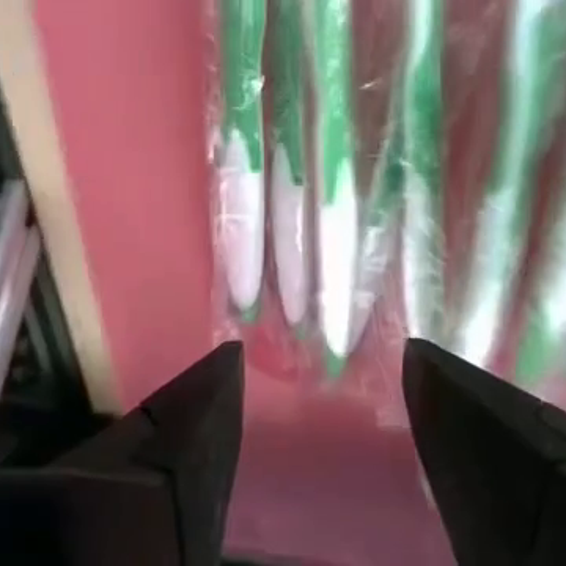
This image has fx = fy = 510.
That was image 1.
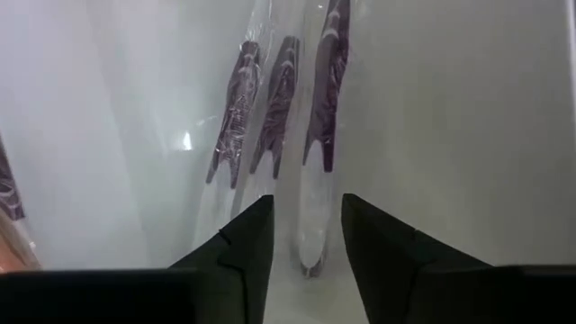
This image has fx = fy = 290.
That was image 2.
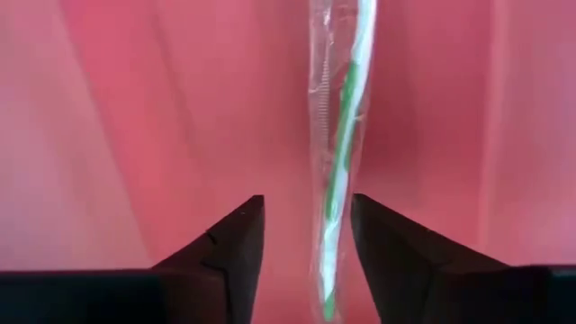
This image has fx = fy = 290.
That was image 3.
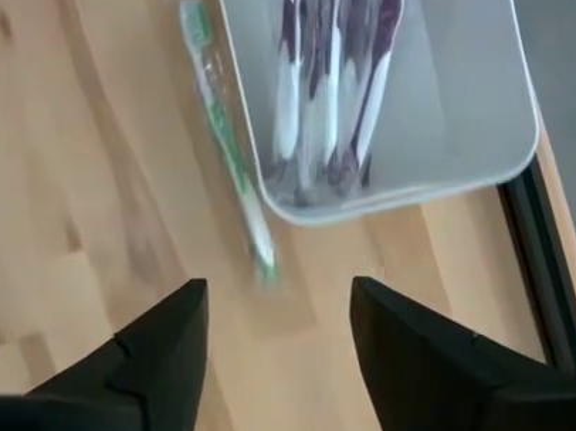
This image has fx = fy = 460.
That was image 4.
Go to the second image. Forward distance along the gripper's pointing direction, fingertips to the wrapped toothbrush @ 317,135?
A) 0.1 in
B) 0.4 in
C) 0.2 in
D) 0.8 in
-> D
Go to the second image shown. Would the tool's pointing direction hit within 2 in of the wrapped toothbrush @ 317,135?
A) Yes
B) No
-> A
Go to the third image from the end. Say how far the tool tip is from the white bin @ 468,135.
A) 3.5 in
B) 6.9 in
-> A
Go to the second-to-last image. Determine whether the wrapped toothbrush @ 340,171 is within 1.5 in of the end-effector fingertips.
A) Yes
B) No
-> A
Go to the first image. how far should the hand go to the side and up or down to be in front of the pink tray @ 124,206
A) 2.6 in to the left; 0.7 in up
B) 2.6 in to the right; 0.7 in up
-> A
